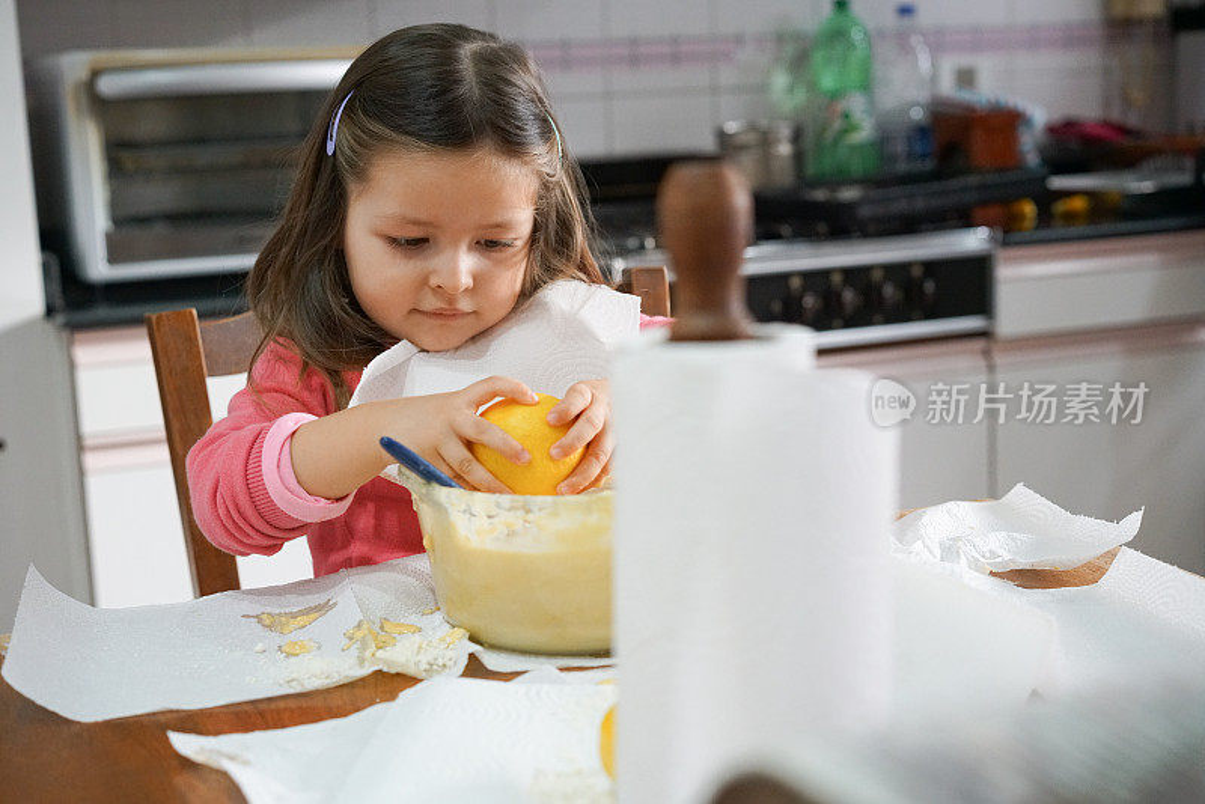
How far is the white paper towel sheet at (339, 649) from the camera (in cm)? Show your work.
Edges: (0, 672), (610, 661)
Physical size ≈ 35.6 cm
Size in pixels = sqrt((610 - 0)^2 + (672 - 661)^2) = 610 px
Focal length ≈ 1270 px
Depth = focal length * physical size / size in pixels = 1270 * 35.6 / 610 = 74.1 cm
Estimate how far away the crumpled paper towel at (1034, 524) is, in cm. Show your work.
Edges: (894, 533), (1141, 522)
Physical size ≈ 17.0 cm
Size in pixels = sqrt((1141 - 894)^2 + (533 - 522)^2) = 247 px
Depth = focal length * physical size / size in pixels = 1270 * 17.0 / 247 = 87.4 cm
